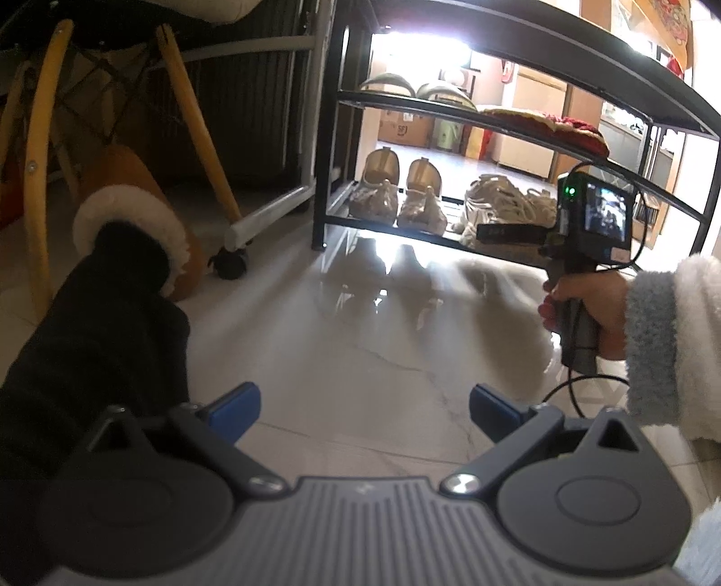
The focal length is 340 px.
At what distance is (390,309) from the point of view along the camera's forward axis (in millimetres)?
424

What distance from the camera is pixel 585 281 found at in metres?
0.254

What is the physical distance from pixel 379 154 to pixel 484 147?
2506 mm

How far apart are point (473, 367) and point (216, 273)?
362 mm

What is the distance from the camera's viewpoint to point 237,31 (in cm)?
46.5

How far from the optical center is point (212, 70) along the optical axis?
51.5 centimetres

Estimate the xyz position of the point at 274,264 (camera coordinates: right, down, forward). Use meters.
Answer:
(-0.132, -0.063, 0.488)

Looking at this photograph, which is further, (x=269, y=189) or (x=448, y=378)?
(x=269, y=189)

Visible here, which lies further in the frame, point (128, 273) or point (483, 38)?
point (483, 38)

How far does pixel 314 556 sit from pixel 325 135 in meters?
0.502

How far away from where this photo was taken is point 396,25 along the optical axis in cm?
48.8

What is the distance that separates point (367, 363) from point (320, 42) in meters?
0.550

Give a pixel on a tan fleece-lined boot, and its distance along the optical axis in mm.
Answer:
[135, 217], 301 mm

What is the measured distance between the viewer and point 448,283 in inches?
19.95

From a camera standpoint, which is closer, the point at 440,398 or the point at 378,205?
the point at 440,398

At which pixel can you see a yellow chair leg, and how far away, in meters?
[198,126], 0.395 meters

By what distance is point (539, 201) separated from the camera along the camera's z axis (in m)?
0.475

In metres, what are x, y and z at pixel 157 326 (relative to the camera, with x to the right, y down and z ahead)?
(-0.190, 0.019, 0.270)

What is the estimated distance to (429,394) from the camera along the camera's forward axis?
1.010 feet
